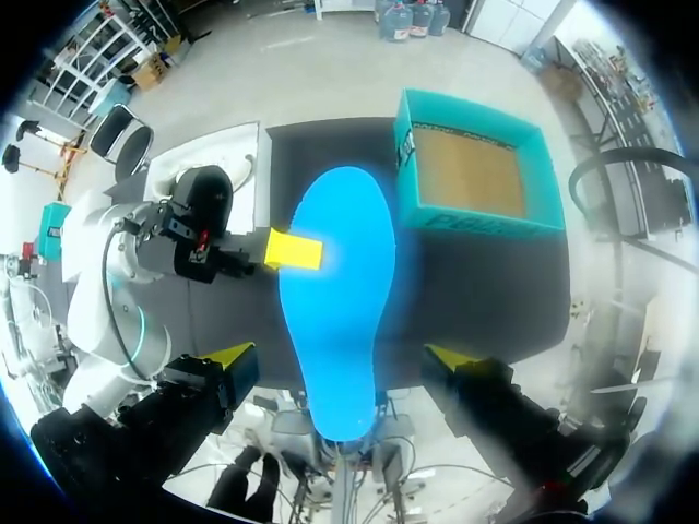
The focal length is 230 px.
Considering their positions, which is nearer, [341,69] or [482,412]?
[482,412]

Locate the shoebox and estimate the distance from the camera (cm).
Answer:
(475, 164), 50.8 cm

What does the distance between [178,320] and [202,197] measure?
21.75 inches

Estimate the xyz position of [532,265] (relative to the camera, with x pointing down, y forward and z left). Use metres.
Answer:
(0.008, 0.500, -0.549)

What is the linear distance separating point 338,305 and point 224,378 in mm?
107

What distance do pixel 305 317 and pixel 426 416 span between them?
5.001 feet

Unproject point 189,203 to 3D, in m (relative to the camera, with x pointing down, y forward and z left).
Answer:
(-0.051, 0.163, 0.132)

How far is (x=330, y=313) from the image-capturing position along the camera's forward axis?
6.68 inches

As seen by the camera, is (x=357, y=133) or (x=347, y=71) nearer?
(x=357, y=133)

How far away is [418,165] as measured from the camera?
515 millimetres

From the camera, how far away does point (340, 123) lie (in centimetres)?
53.6

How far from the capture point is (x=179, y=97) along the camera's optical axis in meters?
1.393

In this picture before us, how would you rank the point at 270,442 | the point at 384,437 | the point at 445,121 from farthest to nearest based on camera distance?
the point at 270,442, the point at 384,437, the point at 445,121

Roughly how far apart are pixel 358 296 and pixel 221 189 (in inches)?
6.71

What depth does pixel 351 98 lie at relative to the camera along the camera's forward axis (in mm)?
1311

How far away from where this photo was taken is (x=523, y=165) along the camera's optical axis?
476 mm

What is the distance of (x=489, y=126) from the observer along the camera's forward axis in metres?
0.436

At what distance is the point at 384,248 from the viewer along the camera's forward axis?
17.6cm

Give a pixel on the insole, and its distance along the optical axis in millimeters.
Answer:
[340,296], 170 millimeters
